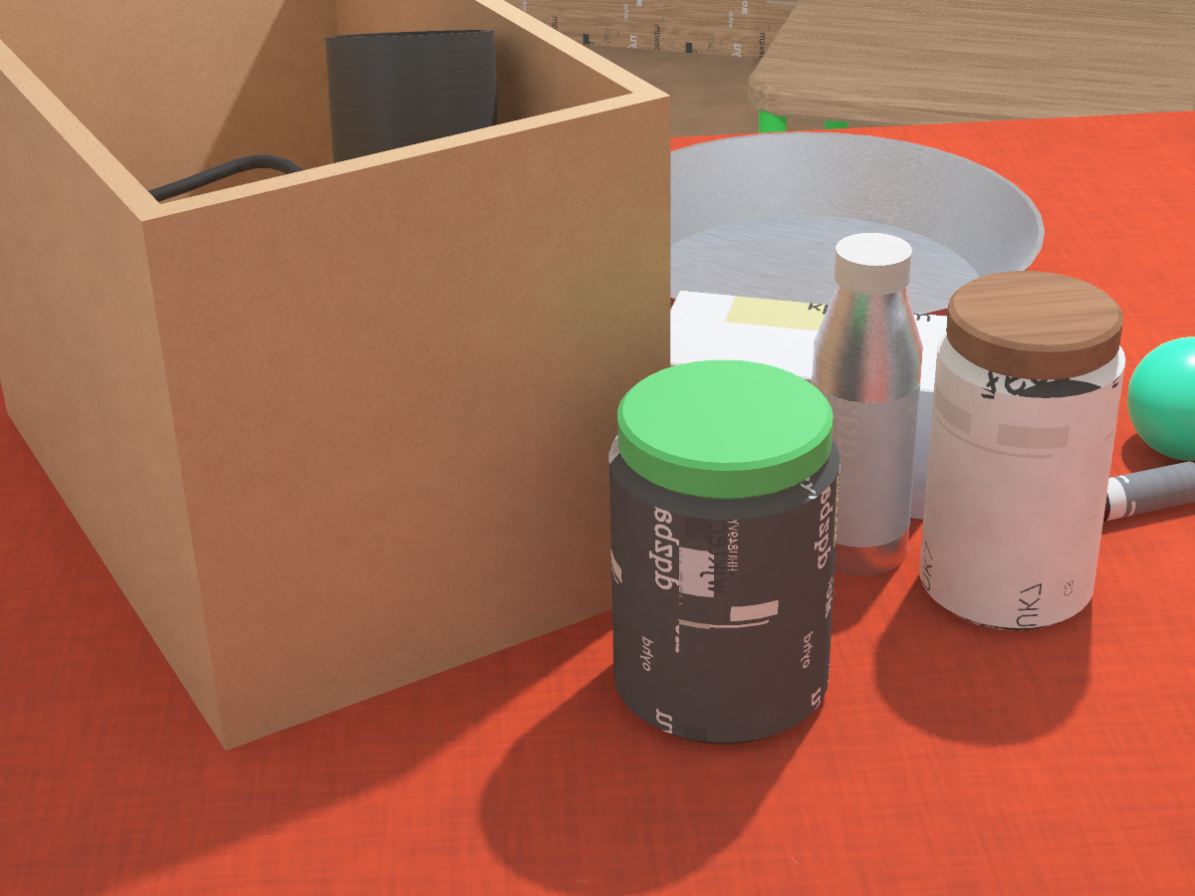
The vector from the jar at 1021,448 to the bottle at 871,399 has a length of three inches.
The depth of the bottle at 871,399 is thirty inches.
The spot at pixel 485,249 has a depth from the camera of twenty-seven inches.
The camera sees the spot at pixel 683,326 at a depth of thirty-four inches.
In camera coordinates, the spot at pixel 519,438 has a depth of twenty-nine inches.
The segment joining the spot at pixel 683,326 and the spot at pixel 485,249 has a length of eight inches.
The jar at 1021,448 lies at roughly twenty-nine inches from the camera.
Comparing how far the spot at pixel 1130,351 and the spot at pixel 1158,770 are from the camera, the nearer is the spot at pixel 1158,770.
